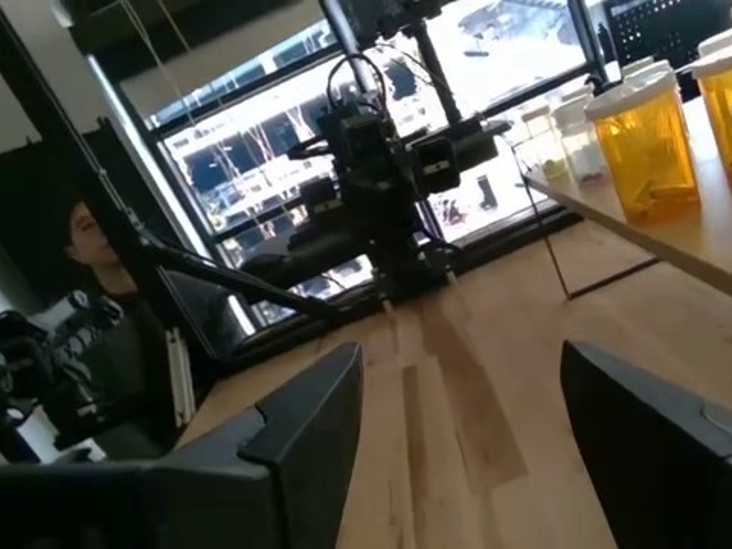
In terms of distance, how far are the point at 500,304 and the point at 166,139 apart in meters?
2.907

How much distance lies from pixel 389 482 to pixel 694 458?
0.355 m

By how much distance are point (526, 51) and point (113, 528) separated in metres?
3.259

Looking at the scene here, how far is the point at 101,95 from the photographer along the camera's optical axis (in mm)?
2856

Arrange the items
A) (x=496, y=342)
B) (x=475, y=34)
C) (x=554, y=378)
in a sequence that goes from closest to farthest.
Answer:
(x=554, y=378), (x=496, y=342), (x=475, y=34)

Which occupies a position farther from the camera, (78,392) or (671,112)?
(78,392)

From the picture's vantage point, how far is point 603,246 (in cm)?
57.4

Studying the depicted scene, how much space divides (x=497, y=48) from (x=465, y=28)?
0.220 metres

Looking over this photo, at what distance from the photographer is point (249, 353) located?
31.98 inches

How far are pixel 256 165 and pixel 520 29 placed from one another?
176.7 centimetres

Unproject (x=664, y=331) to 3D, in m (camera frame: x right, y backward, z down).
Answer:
(0.247, -0.382, 0.048)

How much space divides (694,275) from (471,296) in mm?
433

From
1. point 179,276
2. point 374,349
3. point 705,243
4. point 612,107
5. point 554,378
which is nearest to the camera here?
point 705,243

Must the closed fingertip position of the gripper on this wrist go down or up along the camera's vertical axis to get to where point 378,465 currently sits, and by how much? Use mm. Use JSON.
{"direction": "down", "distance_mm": 140}

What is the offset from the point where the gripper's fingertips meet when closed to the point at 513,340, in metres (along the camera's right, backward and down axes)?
(0.126, -0.378, 0.049)

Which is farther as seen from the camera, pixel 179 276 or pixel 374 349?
pixel 179 276

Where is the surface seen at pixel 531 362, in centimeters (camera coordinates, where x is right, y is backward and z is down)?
(15.1, -43.5, 8.0)

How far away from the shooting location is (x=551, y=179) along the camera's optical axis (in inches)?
16.82

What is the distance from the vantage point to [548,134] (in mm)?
427

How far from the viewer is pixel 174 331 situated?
79.0 centimetres

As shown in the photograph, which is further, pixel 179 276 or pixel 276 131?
pixel 276 131

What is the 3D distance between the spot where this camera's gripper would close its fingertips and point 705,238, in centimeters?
16.4

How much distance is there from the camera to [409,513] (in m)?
0.345

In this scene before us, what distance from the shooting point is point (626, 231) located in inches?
10.43

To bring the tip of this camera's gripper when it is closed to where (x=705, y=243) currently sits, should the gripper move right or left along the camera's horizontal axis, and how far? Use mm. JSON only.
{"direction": "right", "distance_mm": 125}

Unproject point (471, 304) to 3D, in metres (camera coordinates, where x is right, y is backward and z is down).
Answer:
(0.134, -0.608, 0.037)

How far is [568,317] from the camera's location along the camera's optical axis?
0.473 m
